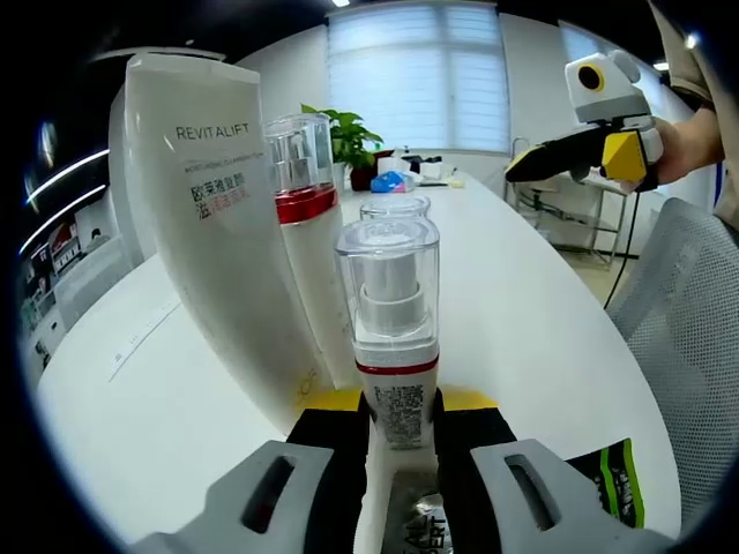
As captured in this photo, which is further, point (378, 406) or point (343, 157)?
point (343, 157)

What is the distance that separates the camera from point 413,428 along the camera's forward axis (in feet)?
0.320

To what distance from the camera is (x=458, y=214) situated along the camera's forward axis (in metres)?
0.515

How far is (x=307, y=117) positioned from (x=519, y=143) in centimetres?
228.4

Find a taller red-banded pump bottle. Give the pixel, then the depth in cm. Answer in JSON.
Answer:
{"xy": [306, 231], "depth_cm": 9.9}

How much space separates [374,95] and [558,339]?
229.2 cm

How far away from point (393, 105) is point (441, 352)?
7.296 ft

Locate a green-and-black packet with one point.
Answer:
[618, 485]

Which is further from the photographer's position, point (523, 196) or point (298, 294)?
point (523, 196)

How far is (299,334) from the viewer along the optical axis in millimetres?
90

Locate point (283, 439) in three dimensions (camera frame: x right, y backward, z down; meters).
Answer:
(-0.069, -0.120, 0.098)

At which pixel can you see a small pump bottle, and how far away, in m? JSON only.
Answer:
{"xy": [390, 335], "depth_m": 0.075}

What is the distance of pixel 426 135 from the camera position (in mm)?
1842

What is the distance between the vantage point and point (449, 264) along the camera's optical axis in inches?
12.14

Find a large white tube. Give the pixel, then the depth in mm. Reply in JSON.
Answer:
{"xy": [214, 219], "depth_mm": 48}

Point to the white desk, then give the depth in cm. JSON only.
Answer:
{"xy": [543, 323], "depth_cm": 19.5}

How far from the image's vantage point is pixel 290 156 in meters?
0.092

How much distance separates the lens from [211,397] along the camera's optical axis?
0.461ft

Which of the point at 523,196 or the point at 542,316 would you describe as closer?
the point at 542,316

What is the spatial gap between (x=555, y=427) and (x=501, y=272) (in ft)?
0.672

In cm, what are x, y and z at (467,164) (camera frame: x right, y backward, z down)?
(66.7, -193.0, -106.7)

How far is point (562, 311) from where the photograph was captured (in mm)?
206
